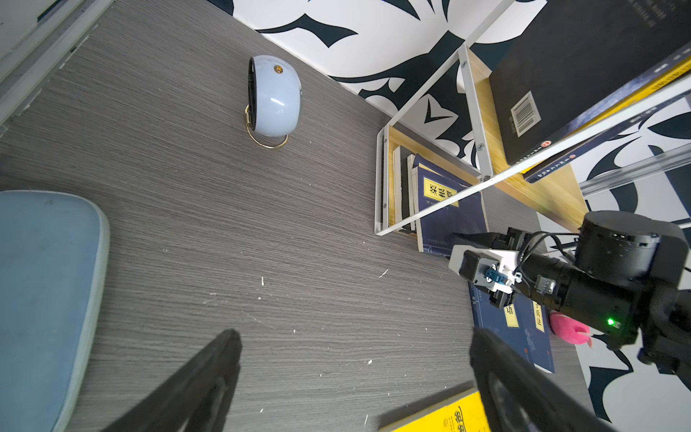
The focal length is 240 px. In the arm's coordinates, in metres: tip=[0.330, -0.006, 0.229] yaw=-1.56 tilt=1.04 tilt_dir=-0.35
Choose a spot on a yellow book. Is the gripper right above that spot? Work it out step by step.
Yellow book: pixel (457, 414)
Spot straight below the gripper: (246, 343)
Offset right in the picture ≈ 0.309 m
Offset up in the picture ≈ -0.090 m
Picture right, in the arm's axes = (cos(yaw), sin(yaw)) = (cos(-1.56), sin(-1.56)) = (0.011, -1.000)
Picture up, in the arm's axes = (-sin(yaw), cos(yaw)) = (1.000, 0.011)
Move = offset right × picture right + offset up × picture up = 0.309 × (0.011, -1.000) + (-0.090) × (1.000, 0.011) = (-0.087, -0.310) m
Goal = tip + move = (0.330, -0.006) + (-0.087, -0.310) = (0.243, -0.316) m
Distance to move = √((-0.087)² + (-0.310)²) = 0.322 m
Lined up (within 0.02 m)? 0.322 ≥ 0.02, so no
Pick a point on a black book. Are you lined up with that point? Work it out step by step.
Black book: pixel (588, 53)
Spot straight below the gripper: (246, 343)
Offset right in the picture ≈ 0.191 m
Offset up in the picture ≈ 0.212 m
Picture right, in the arm's axes = (cos(yaw), sin(yaw)) = (cos(-1.56), sin(-1.56)) = (0.011, -1.000)
Picture up, in the arm's axes = (-sin(yaw), cos(yaw)) = (1.000, 0.011)
Move = offset right × picture right + offset up × picture up = 0.191 × (0.011, -1.000) + 0.212 × (1.000, 0.011) = (0.214, -0.189) m
Goal = tip + move = (0.330, -0.006) + (0.214, -0.189) = (0.544, -0.195) m
Distance to move = √(0.214² + (-0.189)²) = 0.286 m
Lined up (within 0.02 m)? 0.286 ≥ 0.02, so no
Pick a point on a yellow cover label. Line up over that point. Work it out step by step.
Yellow cover label: pixel (437, 191)
Spot straight below the gripper: (246, 343)
Offset right in the picture ≈ 0.253 m
Offset up in the picture ≈ 0.212 m
Picture right, in the arm's axes = (cos(yaw), sin(yaw)) = (cos(-1.56), sin(-1.56)) = (0.011, -1.000)
Picture up, in the arm's axes = (-sin(yaw), cos(yaw)) = (1.000, 0.011)
Move = offset right × picture right + offset up × picture up = 0.253 × (0.011, -1.000) + 0.212 × (1.000, 0.011) = (0.215, -0.251) m
Goal = tip + move = (0.330, -0.006) + (0.215, -0.251) = (0.545, -0.257) m
Distance to move = √(0.215² + (-0.251)²) = 0.330 m
Already lined up (within 0.02 m)? 0.330 ≥ 0.02, so no
